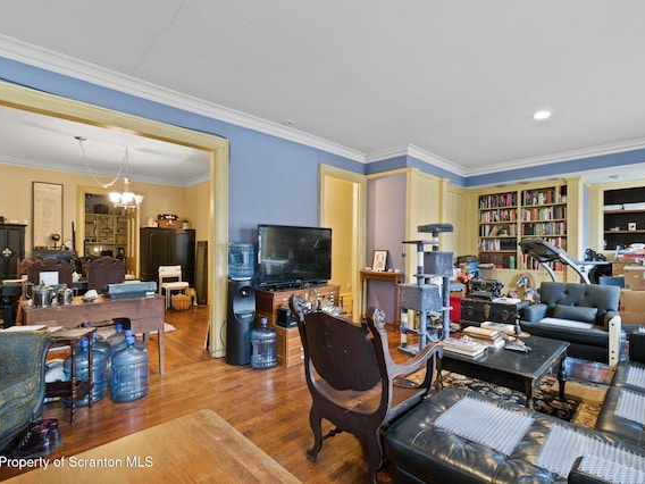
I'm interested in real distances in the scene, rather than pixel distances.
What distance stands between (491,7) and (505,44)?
1.55ft

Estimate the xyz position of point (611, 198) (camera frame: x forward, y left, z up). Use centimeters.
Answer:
(584, -519, 79)

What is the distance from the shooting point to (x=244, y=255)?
11.6 ft

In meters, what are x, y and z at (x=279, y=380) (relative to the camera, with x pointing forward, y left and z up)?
(2.95, 0.40, -1.28)

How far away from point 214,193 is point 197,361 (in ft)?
5.83

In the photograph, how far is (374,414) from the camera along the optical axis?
1.53 metres

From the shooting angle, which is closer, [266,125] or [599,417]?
[599,417]

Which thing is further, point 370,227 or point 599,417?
point 370,227

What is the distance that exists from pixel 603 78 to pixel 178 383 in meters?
4.51

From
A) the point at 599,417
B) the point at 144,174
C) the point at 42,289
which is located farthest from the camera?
the point at 144,174

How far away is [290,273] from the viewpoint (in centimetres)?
374

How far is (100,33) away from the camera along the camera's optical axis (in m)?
2.18

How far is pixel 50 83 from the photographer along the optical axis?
8.07ft

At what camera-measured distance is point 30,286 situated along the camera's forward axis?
304 centimetres

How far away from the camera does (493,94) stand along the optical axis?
3084 millimetres

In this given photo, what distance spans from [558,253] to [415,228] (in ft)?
5.60

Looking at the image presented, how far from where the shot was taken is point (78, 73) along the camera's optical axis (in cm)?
256

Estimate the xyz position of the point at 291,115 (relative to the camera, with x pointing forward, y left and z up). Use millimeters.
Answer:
(3575, 354, 1423)

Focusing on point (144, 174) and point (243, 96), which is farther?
point (144, 174)

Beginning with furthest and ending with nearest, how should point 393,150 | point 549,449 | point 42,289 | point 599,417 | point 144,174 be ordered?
point 144,174 > point 393,150 > point 42,289 > point 599,417 > point 549,449

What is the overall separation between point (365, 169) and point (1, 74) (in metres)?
4.20

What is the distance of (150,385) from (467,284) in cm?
473

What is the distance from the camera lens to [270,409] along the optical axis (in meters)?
2.39
